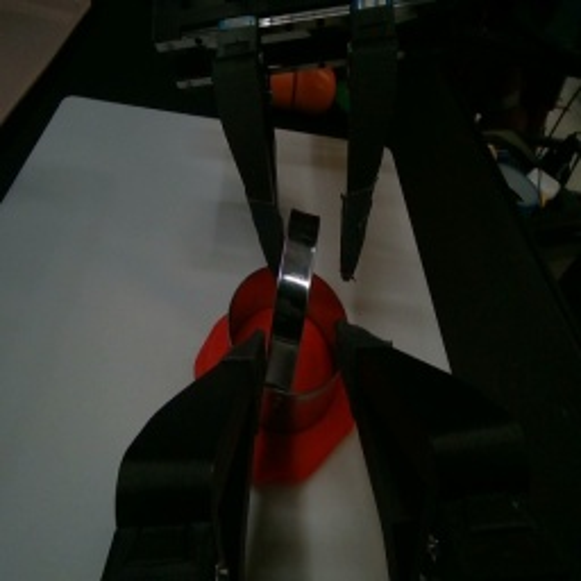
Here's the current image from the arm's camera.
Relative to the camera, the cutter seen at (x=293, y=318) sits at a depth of one hundred twenty-six millimetres.
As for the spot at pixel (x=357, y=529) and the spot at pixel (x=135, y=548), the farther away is the spot at pixel (x=357, y=529).
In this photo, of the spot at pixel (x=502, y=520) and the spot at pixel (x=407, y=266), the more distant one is the spot at pixel (x=407, y=266).
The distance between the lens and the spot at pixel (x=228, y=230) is two hundred twenty millimetres.
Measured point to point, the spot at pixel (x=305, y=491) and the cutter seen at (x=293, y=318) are sixty-five millimetres apart.
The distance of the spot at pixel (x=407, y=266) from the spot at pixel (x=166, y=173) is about one hundred sixty-five millimetres.
